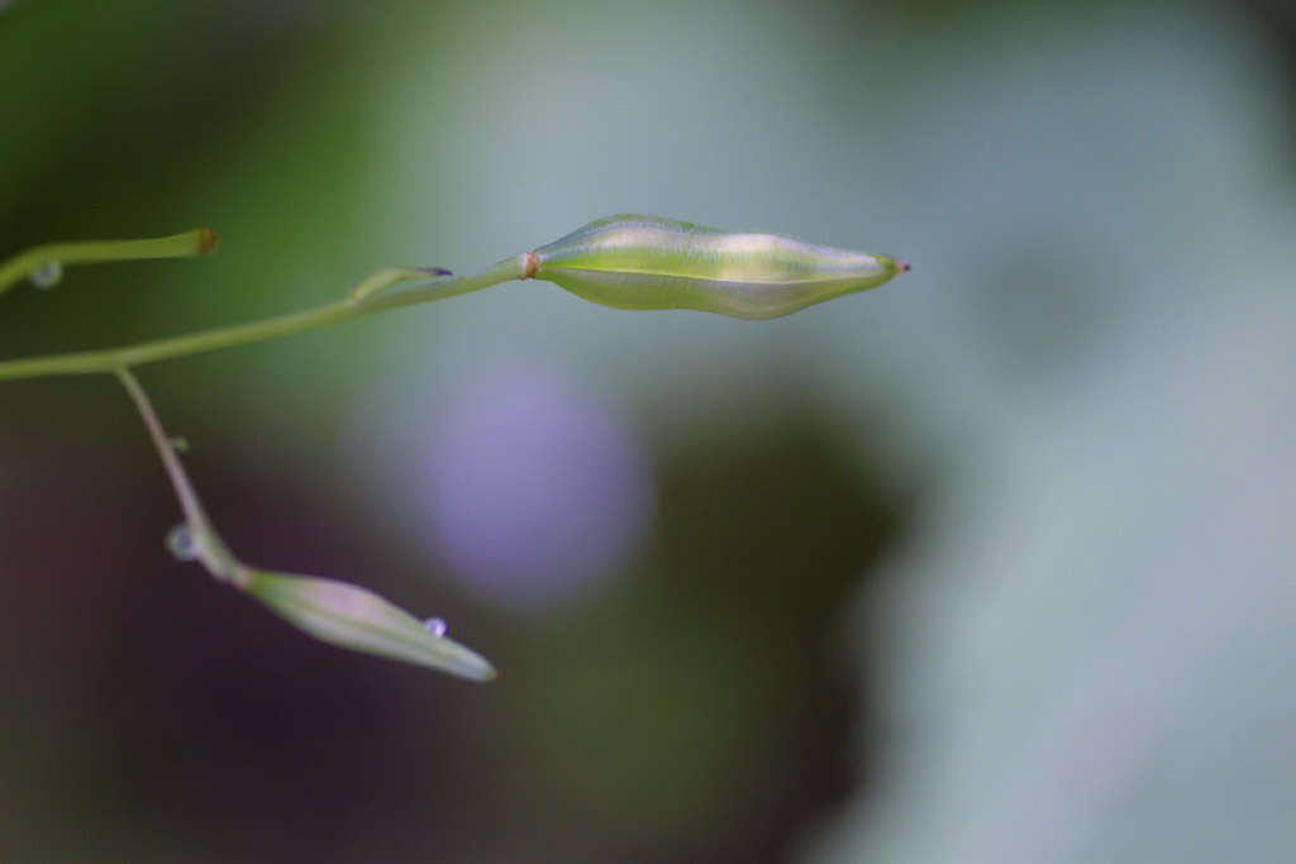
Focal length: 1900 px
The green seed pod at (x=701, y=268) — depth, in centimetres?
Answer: The camera is 10.4 cm from the green seed pod at (x=701, y=268).
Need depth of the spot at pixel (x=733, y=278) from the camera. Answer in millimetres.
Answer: Approximately 103 mm.
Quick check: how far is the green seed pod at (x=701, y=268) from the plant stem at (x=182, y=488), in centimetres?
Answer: That's roughly 3.0 cm.
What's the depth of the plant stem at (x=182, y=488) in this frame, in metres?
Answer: Somewhere near 0.100 m.
